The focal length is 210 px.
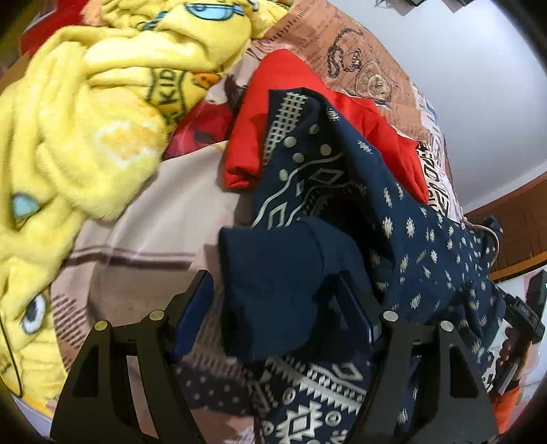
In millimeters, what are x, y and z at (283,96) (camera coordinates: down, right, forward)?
(-84, 6, 125)

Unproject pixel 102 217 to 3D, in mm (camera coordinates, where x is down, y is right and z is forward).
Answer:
(-1, -105, 96)

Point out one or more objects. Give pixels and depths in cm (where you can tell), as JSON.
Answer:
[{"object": "large navy garment", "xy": [427, 246], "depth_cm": 13.5}, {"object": "red garment", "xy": [248, 136], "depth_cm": 15.3}, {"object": "yellow plush blanket", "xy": [85, 130]}]

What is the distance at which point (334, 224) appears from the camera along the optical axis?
0.13m

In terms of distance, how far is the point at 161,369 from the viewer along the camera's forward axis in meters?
0.04

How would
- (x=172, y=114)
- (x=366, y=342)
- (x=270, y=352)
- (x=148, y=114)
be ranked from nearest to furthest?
1. (x=366, y=342)
2. (x=270, y=352)
3. (x=148, y=114)
4. (x=172, y=114)

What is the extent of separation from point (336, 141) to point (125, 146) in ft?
0.41

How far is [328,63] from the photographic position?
30.6cm

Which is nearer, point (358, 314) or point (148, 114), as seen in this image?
point (358, 314)

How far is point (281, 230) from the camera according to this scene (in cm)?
11.3

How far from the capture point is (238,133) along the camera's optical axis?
0.16 m

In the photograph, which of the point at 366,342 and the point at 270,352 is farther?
the point at 270,352

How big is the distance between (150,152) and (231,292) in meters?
0.09

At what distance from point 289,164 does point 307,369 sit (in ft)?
0.46

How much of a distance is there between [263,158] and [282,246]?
0.226 feet

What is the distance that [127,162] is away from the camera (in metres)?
0.10

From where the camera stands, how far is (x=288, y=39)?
26.0 cm

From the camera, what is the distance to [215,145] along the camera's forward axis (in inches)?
6.55
